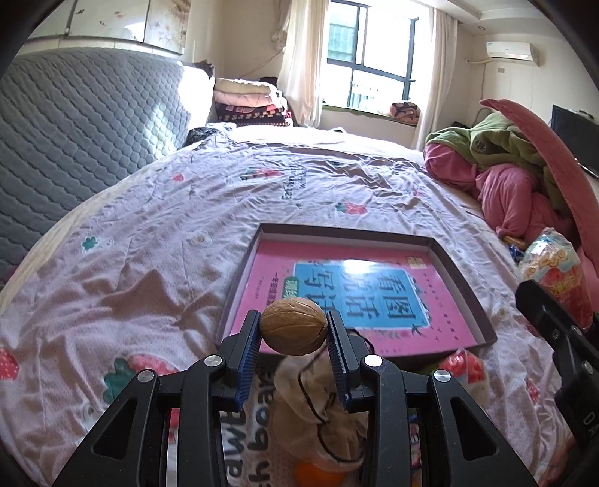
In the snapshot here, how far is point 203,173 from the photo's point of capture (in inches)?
22.70

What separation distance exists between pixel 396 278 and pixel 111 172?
2.814ft

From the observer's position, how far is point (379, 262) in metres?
0.335

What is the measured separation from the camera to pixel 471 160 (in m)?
0.691

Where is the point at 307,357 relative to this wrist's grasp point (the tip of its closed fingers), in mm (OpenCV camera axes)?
(8, 33, 15)

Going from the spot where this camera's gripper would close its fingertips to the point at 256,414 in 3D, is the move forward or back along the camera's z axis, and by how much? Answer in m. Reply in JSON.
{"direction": "forward", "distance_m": 0.020}

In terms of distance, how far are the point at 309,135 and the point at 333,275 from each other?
1.200 metres

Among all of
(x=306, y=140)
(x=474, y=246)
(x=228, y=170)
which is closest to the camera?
(x=474, y=246)

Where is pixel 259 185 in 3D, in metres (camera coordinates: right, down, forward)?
(-0.087, -0.171, 0.528)

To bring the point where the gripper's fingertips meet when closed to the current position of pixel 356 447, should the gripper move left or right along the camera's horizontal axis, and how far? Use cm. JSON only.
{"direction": "right", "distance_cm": 4.3}

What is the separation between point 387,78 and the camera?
8.267ft

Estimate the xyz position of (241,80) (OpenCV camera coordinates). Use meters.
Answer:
(-0.429, -1.393, 1.403)

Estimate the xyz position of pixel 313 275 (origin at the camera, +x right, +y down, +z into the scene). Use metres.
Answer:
(0.024, 0.025, 0.305)

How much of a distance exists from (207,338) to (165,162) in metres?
0.718

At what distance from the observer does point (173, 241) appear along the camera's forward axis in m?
0.324

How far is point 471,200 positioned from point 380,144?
2.666ft

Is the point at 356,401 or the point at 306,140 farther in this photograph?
the point at 306,140

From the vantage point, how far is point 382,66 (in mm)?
2401

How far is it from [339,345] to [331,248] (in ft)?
0.916

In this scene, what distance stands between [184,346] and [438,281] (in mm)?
344

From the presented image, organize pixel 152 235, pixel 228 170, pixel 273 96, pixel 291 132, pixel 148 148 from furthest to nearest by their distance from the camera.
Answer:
pixel 273 96
pixel 291 132
pixel 148 148
pixel 228 170
pixel 152 235

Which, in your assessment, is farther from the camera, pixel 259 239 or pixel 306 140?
pixel 306 140

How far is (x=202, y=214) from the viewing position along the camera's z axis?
0.401 metres

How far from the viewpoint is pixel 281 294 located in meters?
0.275

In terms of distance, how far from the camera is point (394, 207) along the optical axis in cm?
51.6

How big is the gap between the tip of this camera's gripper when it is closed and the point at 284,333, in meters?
0.032

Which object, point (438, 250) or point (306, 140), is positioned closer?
point (438, 250)
